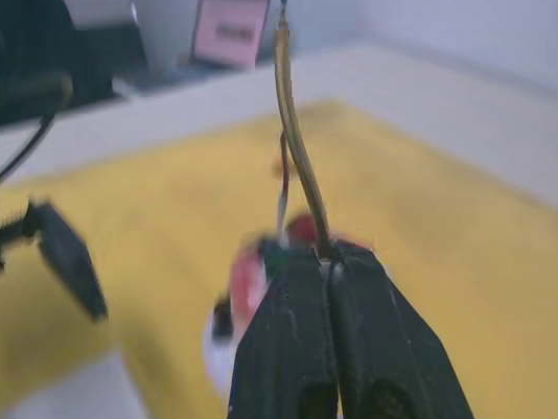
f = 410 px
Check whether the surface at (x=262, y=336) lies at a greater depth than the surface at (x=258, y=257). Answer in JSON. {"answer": false}
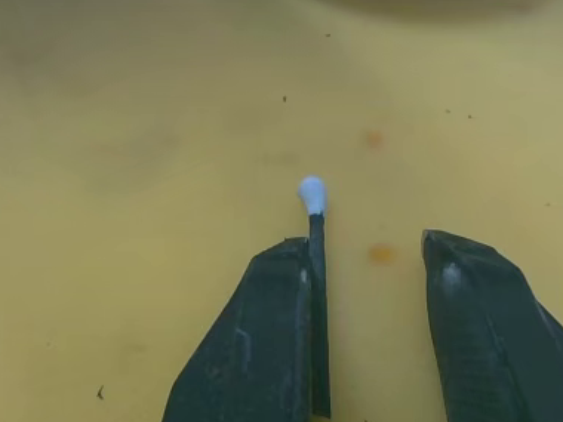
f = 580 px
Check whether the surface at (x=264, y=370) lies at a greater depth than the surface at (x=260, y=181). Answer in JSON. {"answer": false}
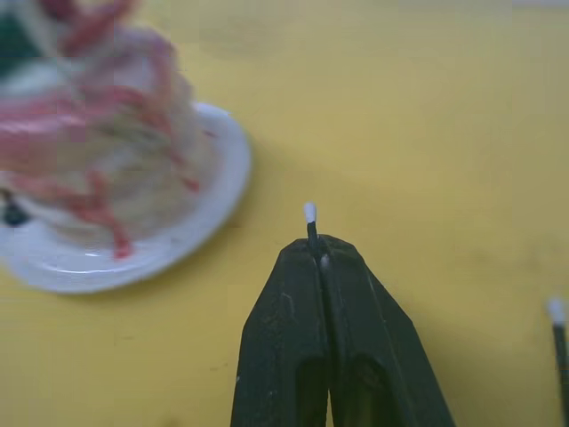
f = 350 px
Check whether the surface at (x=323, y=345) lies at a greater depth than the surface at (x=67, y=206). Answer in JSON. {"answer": false}
